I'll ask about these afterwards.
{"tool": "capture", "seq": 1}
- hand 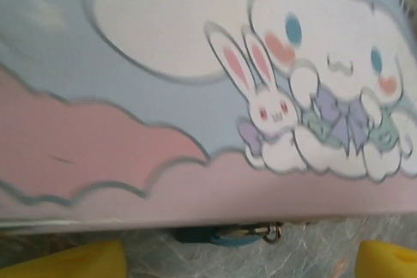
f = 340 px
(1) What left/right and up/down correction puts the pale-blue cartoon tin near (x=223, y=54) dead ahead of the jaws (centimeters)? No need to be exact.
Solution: Left: 0 cm, up: 6 cm
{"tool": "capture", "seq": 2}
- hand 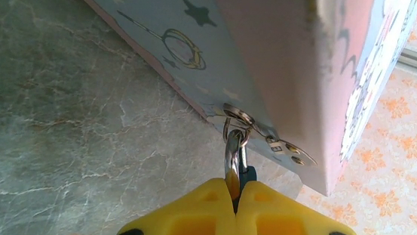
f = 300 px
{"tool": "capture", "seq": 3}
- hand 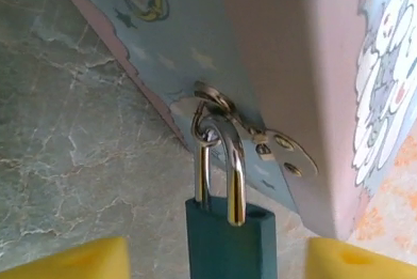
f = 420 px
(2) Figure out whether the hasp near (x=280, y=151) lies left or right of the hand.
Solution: Right
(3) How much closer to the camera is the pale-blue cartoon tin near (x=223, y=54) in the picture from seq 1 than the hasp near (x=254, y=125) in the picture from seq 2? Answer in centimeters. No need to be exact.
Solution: 3 cm
